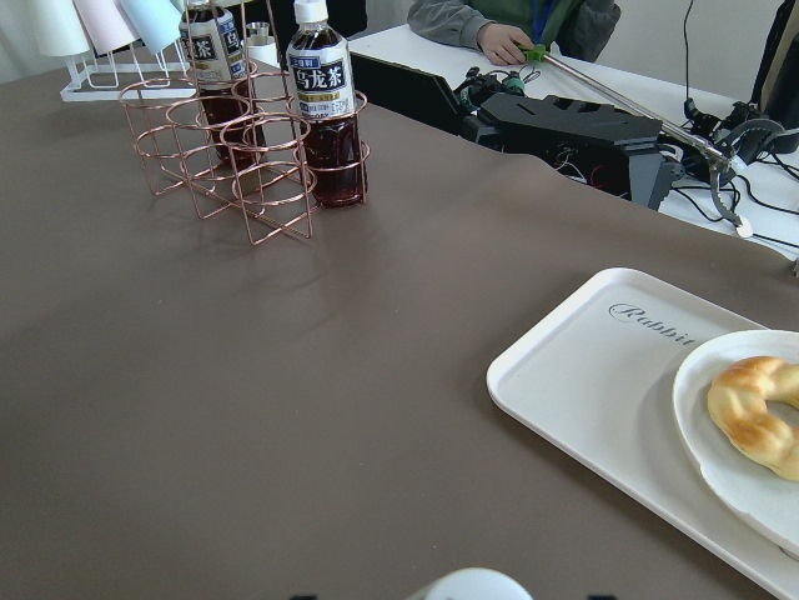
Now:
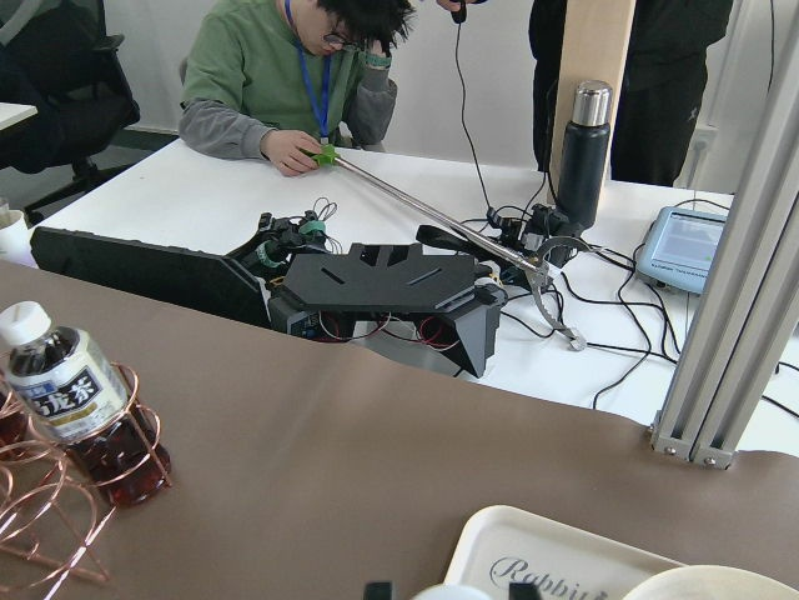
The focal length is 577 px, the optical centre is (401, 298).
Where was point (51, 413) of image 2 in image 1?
[310, 87]
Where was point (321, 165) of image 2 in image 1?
[529, 61]
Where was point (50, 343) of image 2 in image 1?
[324, 31]
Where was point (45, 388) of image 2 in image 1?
[313, 62]
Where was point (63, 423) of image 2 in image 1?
[314, 100]
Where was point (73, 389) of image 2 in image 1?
[329, 71]
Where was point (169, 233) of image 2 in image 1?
hidden
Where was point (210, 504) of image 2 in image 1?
[390, 222]
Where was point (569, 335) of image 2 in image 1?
[737, 223]
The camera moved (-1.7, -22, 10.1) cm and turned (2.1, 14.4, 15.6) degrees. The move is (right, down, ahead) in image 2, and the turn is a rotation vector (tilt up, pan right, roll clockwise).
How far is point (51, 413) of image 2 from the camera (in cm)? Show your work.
Same point in image 1: (310, 87)
Lens distortion: small
Without the rotation = (310, 87) rotated by (-2.1, -14.4, -15.6) degrees = (99, 148)
Disparity in y = 148 − 413 = -265 px
Pixels from centre = 148 − 298 = -150 px
Depth = (focal length × move down − pixels from centre × move ahead) ÷ disparity = (577 × (-22) − (-150) × 10.1) ÷ (-265) = (-12694 − (-1515)) ÷ (-265) = -11179 ÷ (-265) = 42.2 cm
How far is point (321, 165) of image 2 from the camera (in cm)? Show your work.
Same point in image 1: (529, 61)
Lens distortion: small
Without the rotation = (529, 61) rotated by (-2.1, -14.4, -15.6) degrees = (319, 82)
Disparity in y = 82 − 165 = -83 px
Pixels from centre = 82 − 298 = -216 px
Depth = (focal length × move down − pixels from centre × move ahead) ÷ disparity = (577 × (-22) − (-216) × 10.1) ÷ (-83) = (-12694 − (-2181.6)) ÷ (-83) = -10512.4 ÷ (-83) = 126.7 cm
